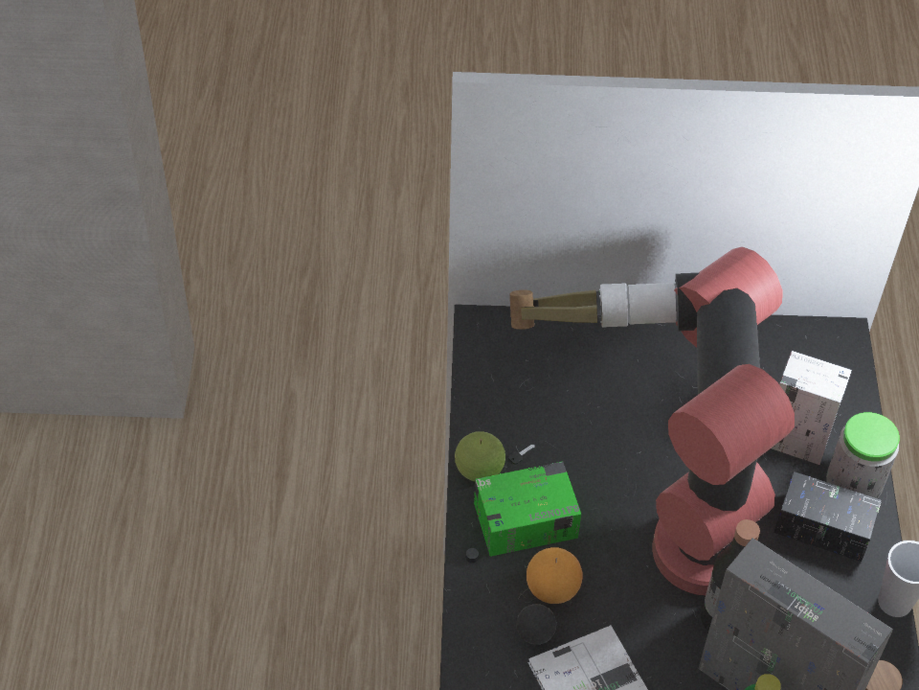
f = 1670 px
the cylinder at [516, 308] depth from viewpoint = 241 cm
Euclidean the box at [811, 404]–the cylinder at [516, 308] = 44 cm
direct distance pixel [746, 686]–pixel [866, 356] = 64 cm
closest to lens, pixel [298, 493] or the box at [811, 404] = the box at [811, 404]
camera range to pixel [704, 492] = 220 cm
pixel [746, 686] depth (from camera) = 221 cm
nearer to lens (pixel [734, 477] / pixel [866, 356]) = pixel [734, 477]
